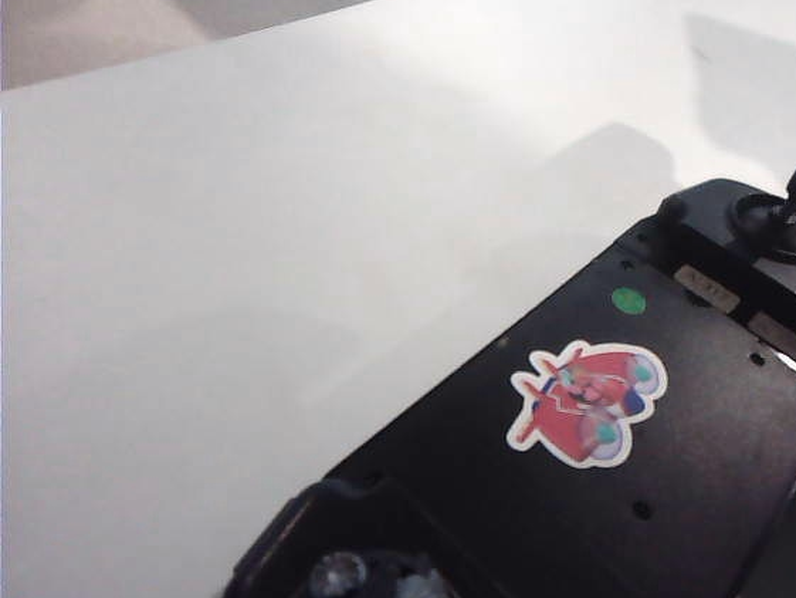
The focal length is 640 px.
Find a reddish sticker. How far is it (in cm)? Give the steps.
Pixel: (586, 399)
Opposite edges: (523, 400), (654, 410)
Apparent span = sqrt((654 - 523)^2 + (410 - 400)^2) = 131 px
Actual span ≈ 3.5 cm
Distance = focal length * actual span / apparent span = 640 * 3.5 / 131 = 17.1 cm
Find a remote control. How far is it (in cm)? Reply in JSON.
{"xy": [596, 460], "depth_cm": 15.3}
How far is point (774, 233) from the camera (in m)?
0.200
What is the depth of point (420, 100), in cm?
26.5
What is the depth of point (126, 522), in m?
0.147
